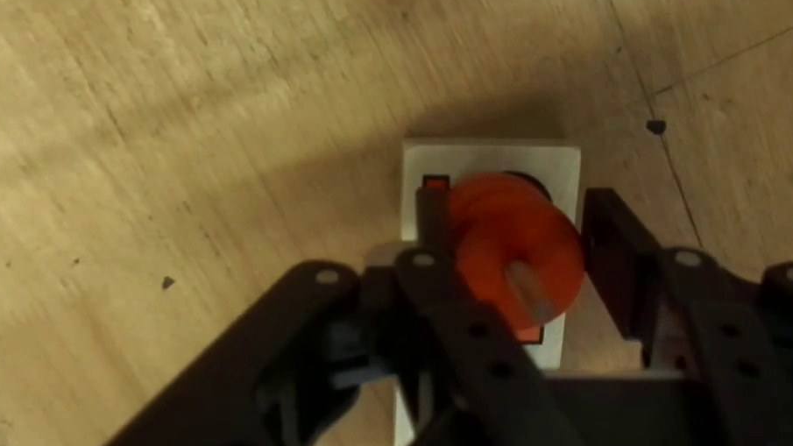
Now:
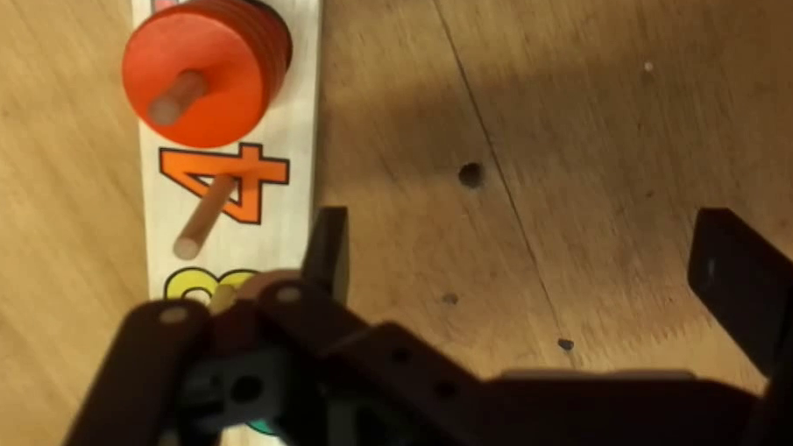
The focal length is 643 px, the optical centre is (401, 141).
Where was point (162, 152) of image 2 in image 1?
hidden
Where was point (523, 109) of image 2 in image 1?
[745, 246]
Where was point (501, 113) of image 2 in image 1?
[725, 251]
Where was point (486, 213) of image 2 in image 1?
hidden
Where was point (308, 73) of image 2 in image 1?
hidden
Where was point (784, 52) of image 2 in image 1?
out of view
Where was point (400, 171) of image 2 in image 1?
hidden
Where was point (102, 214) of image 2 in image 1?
hidden
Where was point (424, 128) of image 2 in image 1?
hidden
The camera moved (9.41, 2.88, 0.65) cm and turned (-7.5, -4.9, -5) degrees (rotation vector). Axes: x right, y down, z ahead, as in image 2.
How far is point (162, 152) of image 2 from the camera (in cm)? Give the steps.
In image 1: hidden, so can't triangulate
Estimated depth ≈ 20.3 cm
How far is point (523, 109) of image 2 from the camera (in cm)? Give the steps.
In image 1: (745, 246)
Lens distortion: small
Corrected for the turn = (745, 246) rotated by (7.5, 4.9, 5) degrees = (806, 197)
Shift in x = 806 − 523 = 283 px
Pixels from centre = 806 − 401 = 405 px
Depth = (focal length × move right − pixels from centre × move ahead) / shift = (643 × 9.41 − 405 × 0.65) / 283 = (6050.63 − 263.25) / 283 = 5787.38 / 283 = 20.5 cm
